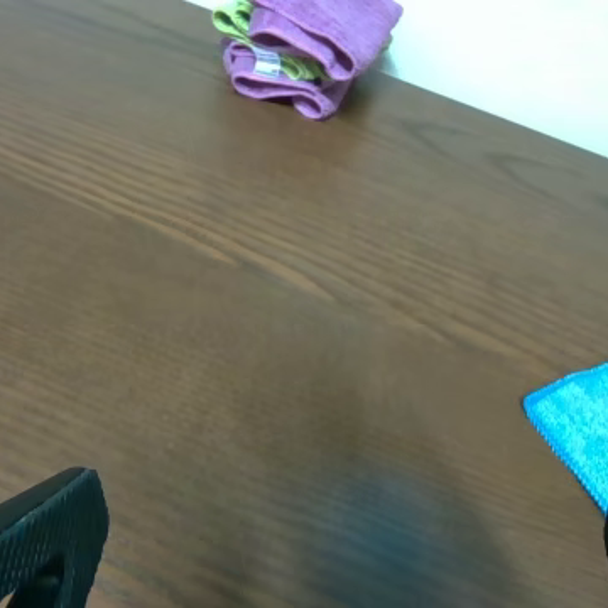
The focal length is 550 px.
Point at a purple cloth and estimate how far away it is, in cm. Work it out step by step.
Position in the image: (316, 100)
Opposite edges: (225, 63), (338, 103)
Span in the image = √((338 - 225)² + (103 - 63)²) = 120 px
Real span ≈ 9.9 cm
Depth = focal length · real span / span in the image = 550 · 9.9 / 120 = 45.4 cm
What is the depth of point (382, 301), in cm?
33.7
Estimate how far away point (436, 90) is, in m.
0.585
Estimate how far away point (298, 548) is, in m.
0.223
